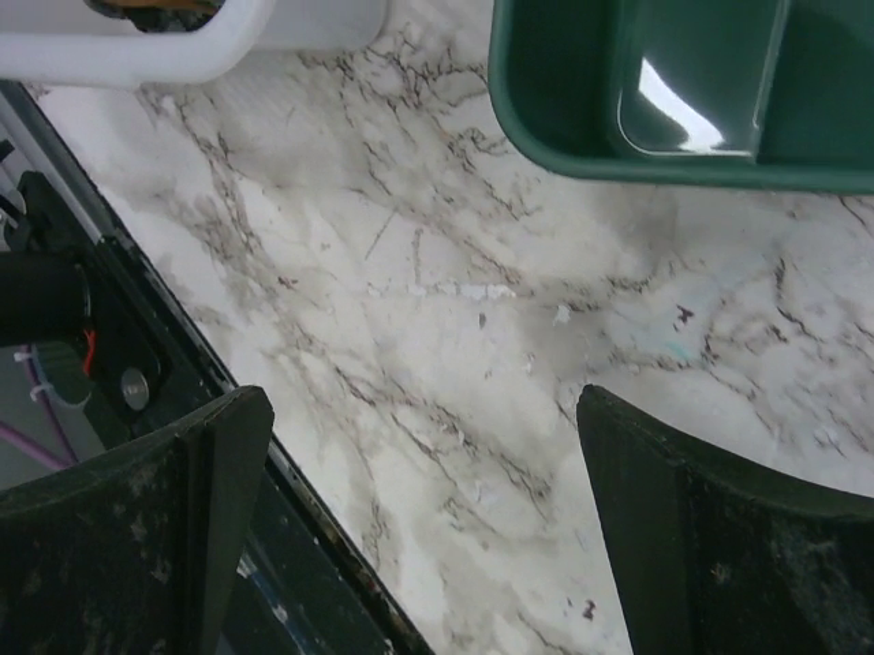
Distance the end effector must still advance to draw level with the white basket seen at (56, 41)? No need to be exact.
Answer: 120 millimetres
Looking at the image, how far left or right of the fingertips is the green divided tray seen at (551, 57)? No need to be exact.
Answer: 38 millimetres to the right
Give the horizontal offset in the image from the fingertips to the white basket seen at (56, 41). No need to be exact.
Answer: 131 millimetres to the left
What forward distance along the gripper's pointing direction separates the fingertips from the green divided tray seen at (551, 57)? No need to be exact.
Answer: 80 millimetres
